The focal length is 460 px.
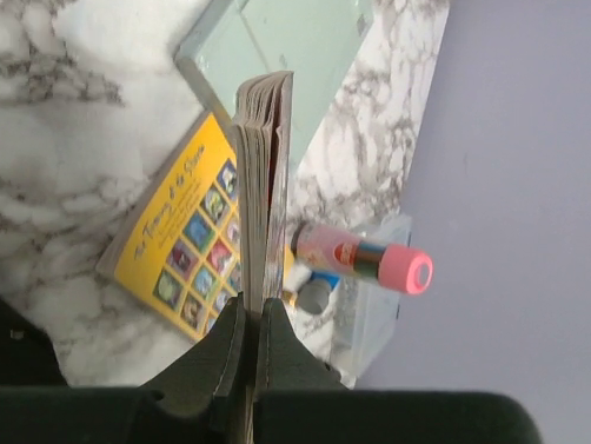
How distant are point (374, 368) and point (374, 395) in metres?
0.797

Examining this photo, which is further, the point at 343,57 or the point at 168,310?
the point at 343,57

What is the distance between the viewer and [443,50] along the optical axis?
766 mm

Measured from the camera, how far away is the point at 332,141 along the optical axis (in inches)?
19.49

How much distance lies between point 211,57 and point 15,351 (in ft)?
0.652

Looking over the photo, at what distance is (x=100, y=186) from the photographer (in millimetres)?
259

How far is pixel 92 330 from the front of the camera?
10.80 inches

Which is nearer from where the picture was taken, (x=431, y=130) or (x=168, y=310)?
(x=168, y=310)

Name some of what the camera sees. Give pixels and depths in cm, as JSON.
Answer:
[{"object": "yellow book", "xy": [174, 250], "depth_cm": 31.0}]

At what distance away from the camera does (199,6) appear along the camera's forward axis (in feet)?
0.968

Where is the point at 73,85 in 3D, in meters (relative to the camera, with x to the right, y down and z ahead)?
(-0.113, -0.069, 0.233)

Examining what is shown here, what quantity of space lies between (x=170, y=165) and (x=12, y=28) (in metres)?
0.115

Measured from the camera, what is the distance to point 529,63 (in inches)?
27.81

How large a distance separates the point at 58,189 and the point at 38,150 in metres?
0.023

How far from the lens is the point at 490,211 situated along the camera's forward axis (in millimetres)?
714

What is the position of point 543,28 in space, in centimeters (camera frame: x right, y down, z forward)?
(36.3, -28.2, 70.1)

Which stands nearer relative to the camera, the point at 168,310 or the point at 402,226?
the point at 168,310

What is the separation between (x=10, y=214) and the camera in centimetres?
21.8
